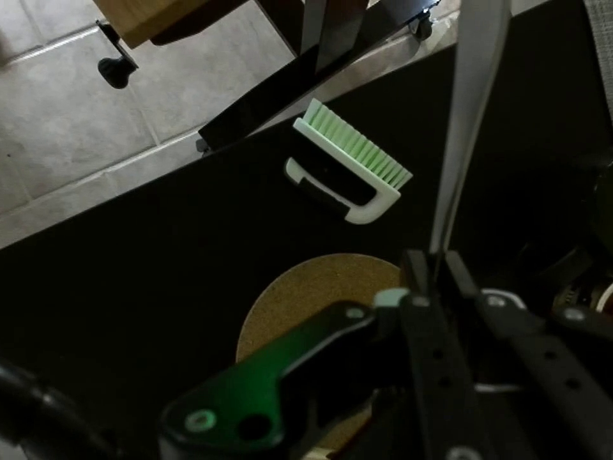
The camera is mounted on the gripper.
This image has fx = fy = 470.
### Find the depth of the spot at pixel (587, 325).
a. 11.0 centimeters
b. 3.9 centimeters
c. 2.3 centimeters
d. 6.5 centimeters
a

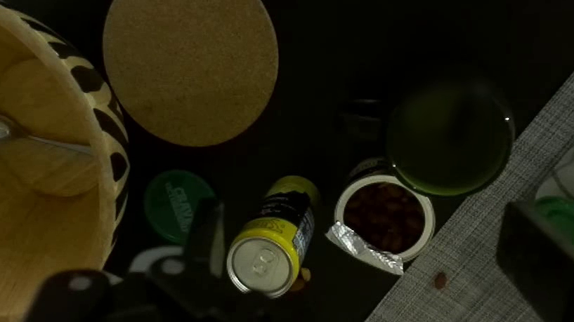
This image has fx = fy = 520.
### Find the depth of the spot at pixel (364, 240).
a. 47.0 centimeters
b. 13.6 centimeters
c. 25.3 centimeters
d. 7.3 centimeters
a

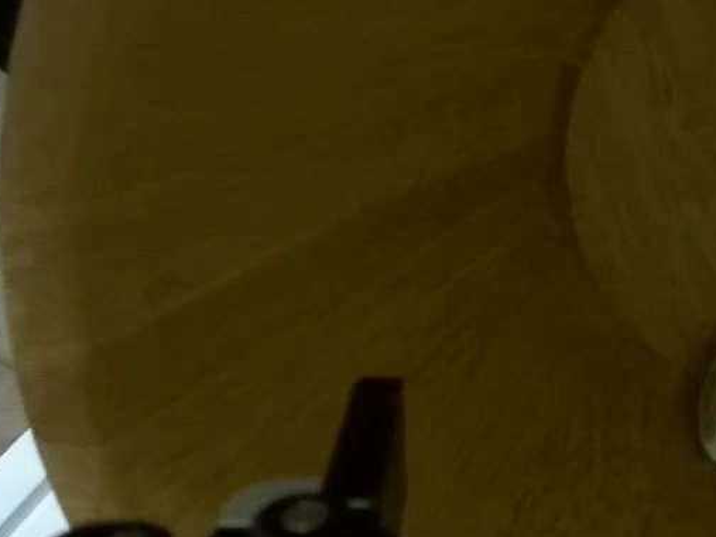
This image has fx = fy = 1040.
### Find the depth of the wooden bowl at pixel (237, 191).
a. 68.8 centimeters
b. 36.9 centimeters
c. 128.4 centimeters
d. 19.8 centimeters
d

